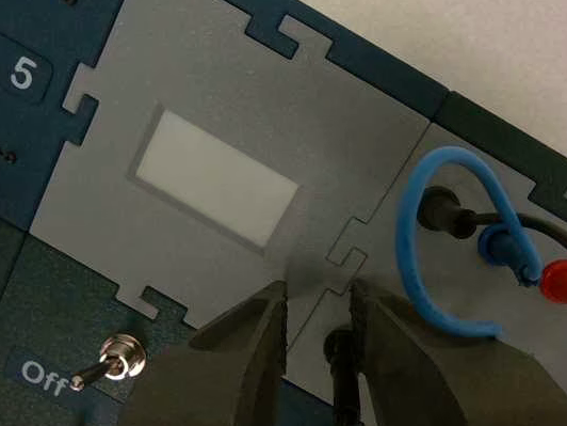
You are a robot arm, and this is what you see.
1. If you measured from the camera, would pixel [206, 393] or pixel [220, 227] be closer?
pixel [206, 393]
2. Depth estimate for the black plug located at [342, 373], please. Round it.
14 cm
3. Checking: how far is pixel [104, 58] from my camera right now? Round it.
14 cm
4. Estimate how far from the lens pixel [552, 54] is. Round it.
20 cm
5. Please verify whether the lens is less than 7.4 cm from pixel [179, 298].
no
